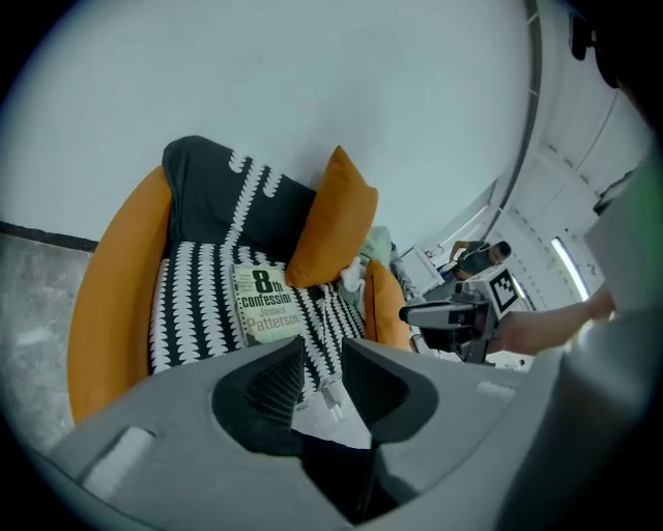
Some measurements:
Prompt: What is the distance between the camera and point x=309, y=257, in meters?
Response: 0.551 metres

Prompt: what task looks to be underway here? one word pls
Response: Tidying

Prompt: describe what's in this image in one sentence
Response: A fisheye view past a gripper's black fingers shows a sofa with orange arms, a black and white patterned cover, cushions and a book, with a person in the background.

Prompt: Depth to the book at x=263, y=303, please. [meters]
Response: 0.417 metres

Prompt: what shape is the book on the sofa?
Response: Flat and rectangular

